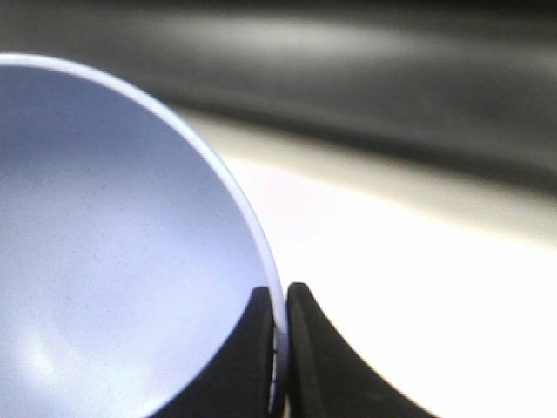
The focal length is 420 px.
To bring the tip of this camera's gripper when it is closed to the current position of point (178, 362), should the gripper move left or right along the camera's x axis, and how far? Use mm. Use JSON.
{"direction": "left", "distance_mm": 36}

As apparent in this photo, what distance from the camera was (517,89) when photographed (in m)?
0.254

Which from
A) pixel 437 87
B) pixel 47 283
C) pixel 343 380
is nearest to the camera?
pixel 343 380

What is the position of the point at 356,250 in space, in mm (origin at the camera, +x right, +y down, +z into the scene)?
(69, 47, 396)

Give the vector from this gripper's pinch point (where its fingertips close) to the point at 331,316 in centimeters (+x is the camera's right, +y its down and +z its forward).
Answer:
(4.8, 8.3, 30.3)

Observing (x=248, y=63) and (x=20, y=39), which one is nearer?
(x=248, y=63)

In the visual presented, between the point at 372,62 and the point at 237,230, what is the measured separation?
207 mm

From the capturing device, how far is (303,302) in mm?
100

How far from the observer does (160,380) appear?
0.482ft

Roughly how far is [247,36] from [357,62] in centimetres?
9.3

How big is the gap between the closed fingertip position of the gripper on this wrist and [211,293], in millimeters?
35

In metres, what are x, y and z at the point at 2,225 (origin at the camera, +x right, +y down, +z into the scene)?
(-0.094, 0.009, 0.144)

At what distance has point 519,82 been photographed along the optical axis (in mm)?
254

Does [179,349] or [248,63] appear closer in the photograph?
[179,349]

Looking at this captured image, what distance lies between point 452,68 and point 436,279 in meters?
0.184

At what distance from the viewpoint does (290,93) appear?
0.322 meters

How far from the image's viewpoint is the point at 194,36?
35.3cm

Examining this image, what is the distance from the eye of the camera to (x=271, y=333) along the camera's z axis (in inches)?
3.54

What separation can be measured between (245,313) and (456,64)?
9.29 inches

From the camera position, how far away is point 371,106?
0.970 ft

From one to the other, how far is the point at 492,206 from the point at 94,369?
0.992ft

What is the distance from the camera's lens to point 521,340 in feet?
1.130

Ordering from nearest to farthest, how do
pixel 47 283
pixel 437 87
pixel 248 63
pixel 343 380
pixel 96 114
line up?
pixel 343 380
pixel 96 114
pixel 47 283
pixel 437 87
pixel 248 63

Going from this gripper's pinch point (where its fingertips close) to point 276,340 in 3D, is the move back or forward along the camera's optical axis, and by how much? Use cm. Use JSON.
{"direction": "back", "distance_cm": 2.0}

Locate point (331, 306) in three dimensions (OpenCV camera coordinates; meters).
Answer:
(0.048, 0.105, 0.420)

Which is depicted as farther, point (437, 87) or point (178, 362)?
point (437, 87)

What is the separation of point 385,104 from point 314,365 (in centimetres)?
24.4
